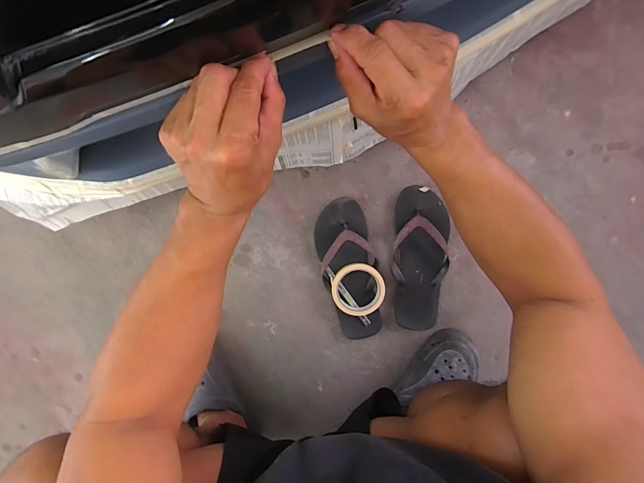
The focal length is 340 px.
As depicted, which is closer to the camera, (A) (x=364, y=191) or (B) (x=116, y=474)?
(B) (x=116, y=474)

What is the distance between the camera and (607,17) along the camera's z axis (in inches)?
24.16

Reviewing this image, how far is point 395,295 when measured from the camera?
0.67 meters

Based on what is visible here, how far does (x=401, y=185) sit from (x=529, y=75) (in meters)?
0.31

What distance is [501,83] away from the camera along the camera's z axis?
0.63 meters

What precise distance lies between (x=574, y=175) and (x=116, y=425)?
78.4cm

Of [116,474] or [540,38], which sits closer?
[116,474]

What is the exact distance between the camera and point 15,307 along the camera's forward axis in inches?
28.29

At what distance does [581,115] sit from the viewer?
2.099 feet

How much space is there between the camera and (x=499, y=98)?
638 millimetres

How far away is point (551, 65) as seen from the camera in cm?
63.2

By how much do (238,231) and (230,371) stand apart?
49.5cm

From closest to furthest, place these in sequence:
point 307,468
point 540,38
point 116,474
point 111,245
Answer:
point 116,474, point 307,468, point 540,38, point 111,245

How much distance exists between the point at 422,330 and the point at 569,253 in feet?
1.30

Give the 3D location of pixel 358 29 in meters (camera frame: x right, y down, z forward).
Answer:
(0.026, -0.155, 0.247)

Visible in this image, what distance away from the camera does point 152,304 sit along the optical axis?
284 millimetres

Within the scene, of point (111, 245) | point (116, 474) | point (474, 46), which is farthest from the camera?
point (111, 245)

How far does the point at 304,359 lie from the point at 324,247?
240 millimetres

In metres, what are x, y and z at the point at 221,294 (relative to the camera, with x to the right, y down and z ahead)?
(-0.094, 0.049, 0.317)

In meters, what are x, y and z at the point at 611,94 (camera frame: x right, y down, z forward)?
(0.537, -0.272, 0.637)

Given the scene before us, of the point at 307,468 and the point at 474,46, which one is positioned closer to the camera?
the point at 307,468

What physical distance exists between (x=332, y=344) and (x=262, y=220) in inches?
11.38

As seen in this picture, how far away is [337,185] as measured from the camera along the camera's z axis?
666 millimetres
